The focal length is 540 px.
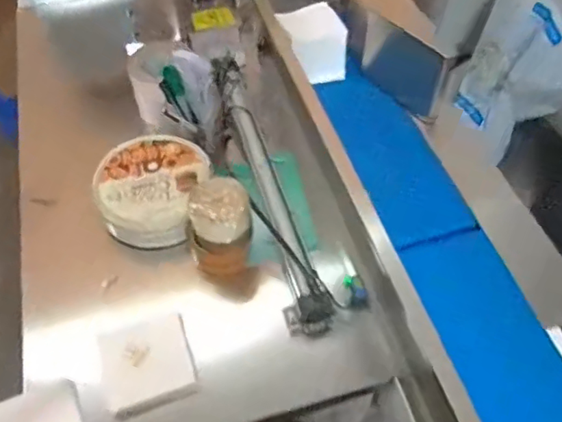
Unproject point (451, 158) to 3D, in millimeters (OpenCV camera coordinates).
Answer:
(579, -178, 1834)

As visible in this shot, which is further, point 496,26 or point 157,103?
point 496,26

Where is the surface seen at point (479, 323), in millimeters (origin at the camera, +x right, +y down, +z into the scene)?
(309, 175, 840)

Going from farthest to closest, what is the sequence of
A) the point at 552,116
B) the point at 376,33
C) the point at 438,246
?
the point at 552,116 > the point at 376,33 > the point at 438,246

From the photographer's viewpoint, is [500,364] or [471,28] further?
[471,28]

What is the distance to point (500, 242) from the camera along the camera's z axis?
1742 mm

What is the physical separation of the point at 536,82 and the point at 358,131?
37.61 inches

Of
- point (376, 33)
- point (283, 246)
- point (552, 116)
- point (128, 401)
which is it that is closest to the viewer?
point (128, 401)

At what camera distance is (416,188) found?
0.937 metres

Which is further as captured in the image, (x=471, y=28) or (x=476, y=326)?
(x=471, y=28)

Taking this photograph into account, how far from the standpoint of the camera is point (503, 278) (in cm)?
82.4

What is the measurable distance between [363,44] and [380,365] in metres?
0.599

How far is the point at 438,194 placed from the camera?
2.997ft

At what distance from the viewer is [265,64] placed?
1141mm

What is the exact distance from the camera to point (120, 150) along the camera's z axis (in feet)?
2.903

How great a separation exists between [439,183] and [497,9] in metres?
1.072

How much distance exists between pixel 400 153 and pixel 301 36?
0.988 ft

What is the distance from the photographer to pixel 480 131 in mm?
1777

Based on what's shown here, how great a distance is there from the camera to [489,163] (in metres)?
1.794

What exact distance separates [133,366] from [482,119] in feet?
4.741

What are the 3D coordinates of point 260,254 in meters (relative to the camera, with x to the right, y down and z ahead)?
(-0.033, 0.069, 0.857)

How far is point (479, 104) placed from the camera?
69.16 inches

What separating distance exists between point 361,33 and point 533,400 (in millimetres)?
695
